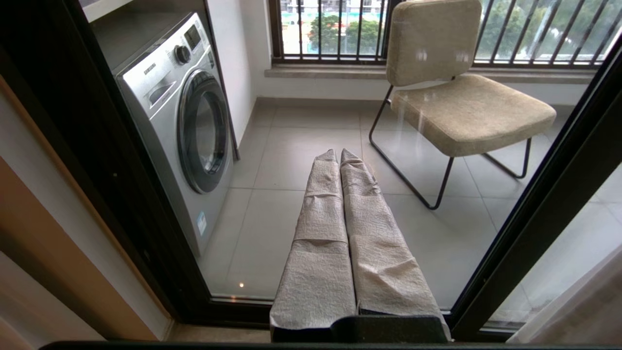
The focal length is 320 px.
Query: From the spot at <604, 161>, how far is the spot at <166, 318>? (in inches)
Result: About 47.0 in, straight-line.
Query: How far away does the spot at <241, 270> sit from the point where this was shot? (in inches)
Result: Somewhere near 50.9 in.
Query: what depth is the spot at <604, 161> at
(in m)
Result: 0.515 m from the camera.
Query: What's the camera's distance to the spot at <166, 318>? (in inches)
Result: About 41.0 in from the camera.
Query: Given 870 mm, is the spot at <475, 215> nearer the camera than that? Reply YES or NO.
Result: NO.
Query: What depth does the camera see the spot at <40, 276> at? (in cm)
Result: Estimated at 74.9 cm.
